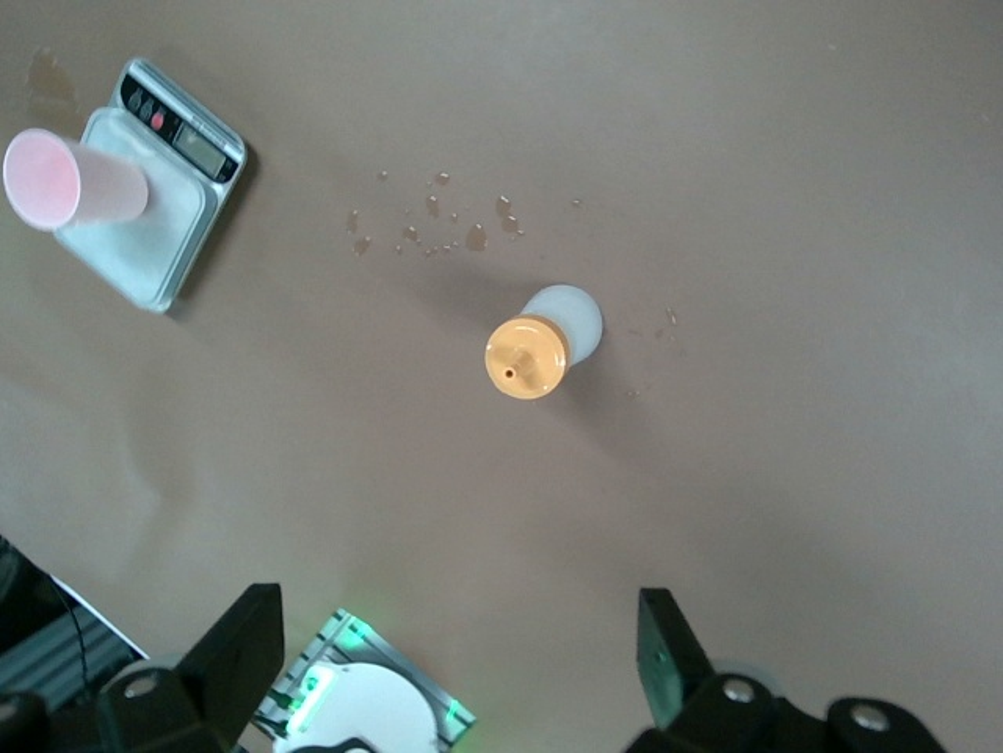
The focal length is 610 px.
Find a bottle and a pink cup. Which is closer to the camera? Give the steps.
Bottle: pixel (555, 333), depth: about 38.1 cm
Pink cup: pixel (60, 181), depth: about 49.0 cm
Comparison: 38.1 < 49.0
Closer: bottle
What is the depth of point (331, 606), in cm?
67.7
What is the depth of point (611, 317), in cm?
52.8
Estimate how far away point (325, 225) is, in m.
0.573
